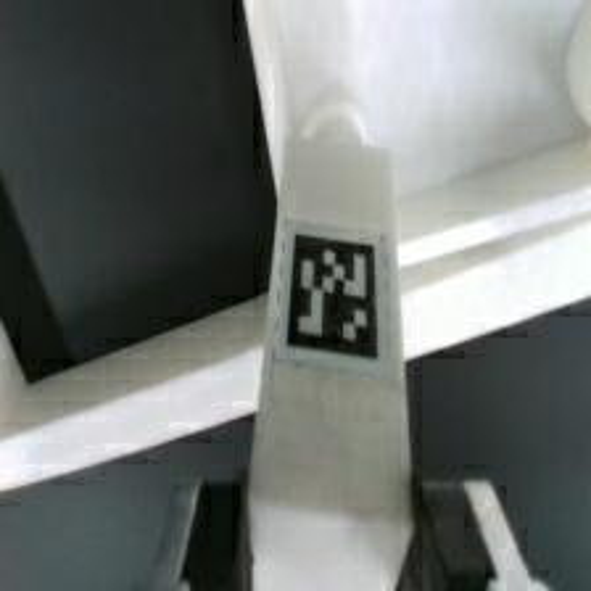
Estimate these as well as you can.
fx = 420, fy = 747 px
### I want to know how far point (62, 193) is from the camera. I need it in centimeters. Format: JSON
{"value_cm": 21.8}

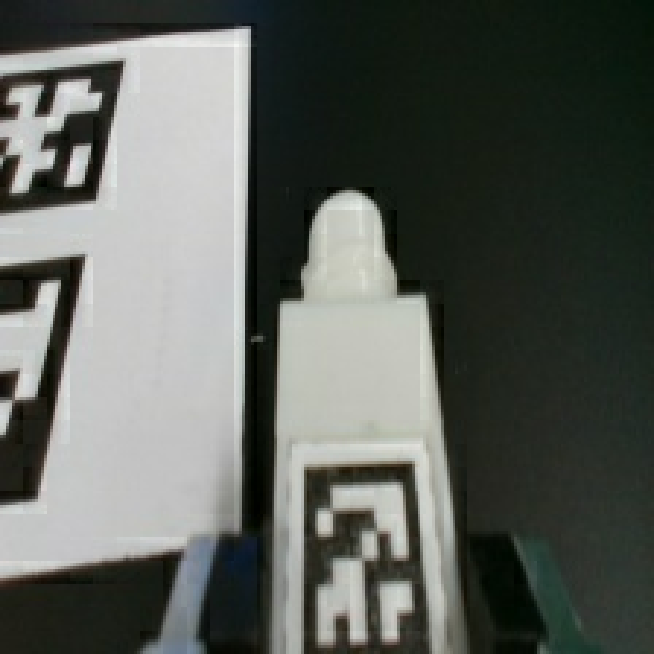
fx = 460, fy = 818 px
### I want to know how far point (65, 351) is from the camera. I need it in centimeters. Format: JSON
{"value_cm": 12.6}

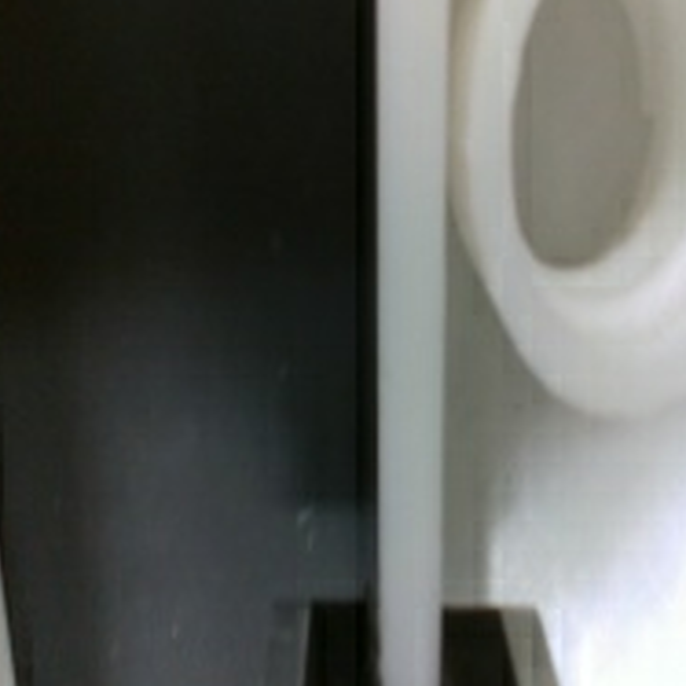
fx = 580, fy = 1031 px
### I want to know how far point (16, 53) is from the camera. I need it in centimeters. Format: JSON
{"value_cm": 9.5}

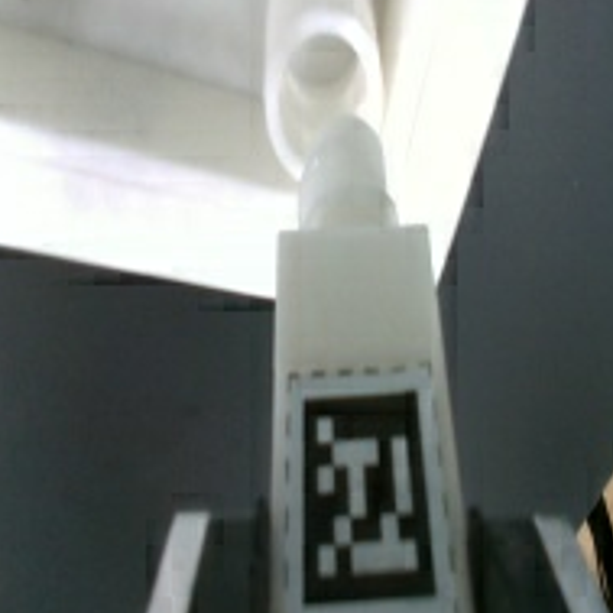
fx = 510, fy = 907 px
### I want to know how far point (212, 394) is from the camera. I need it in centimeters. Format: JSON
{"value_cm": 23.8}

